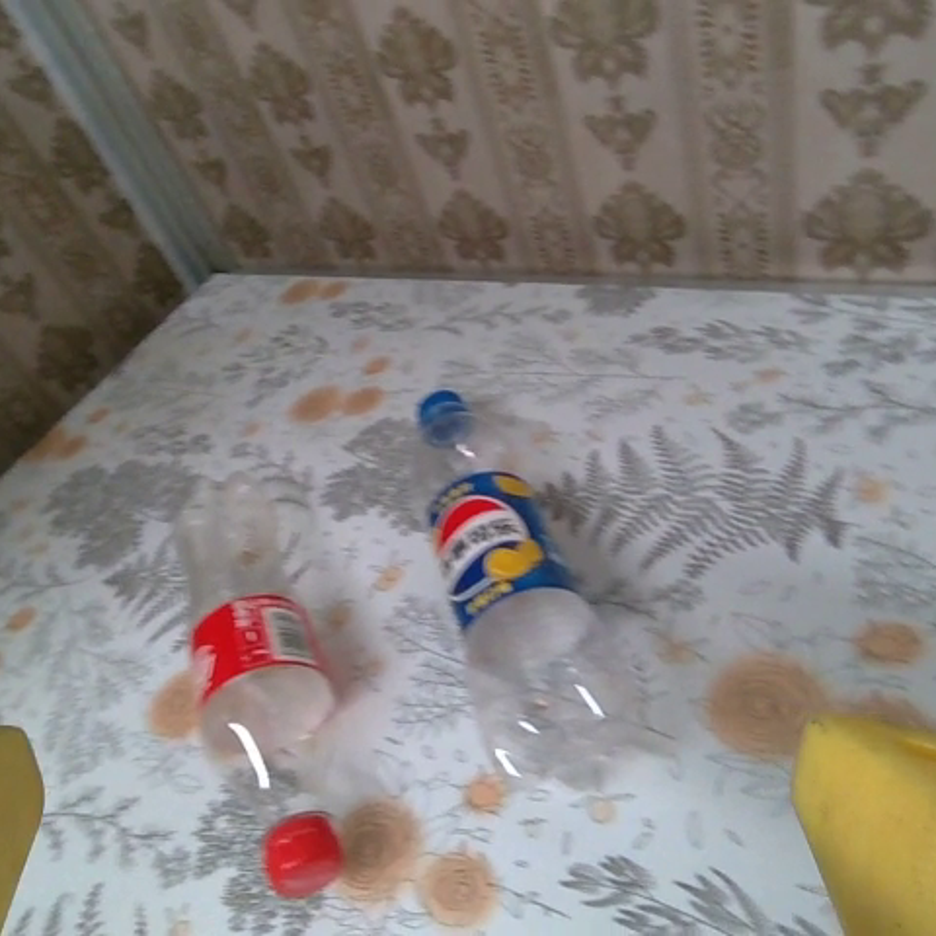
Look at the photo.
Operator: Relative to my fingertips, how far to the side is the bottle near <550, 687>, in centimeters? Roughly is fine. Number only. Count right as positive.
Robot: 6
Operator: Does the TCP fall short of the bottle near <550, 687> after 31cm along its heading?
Robot: No.
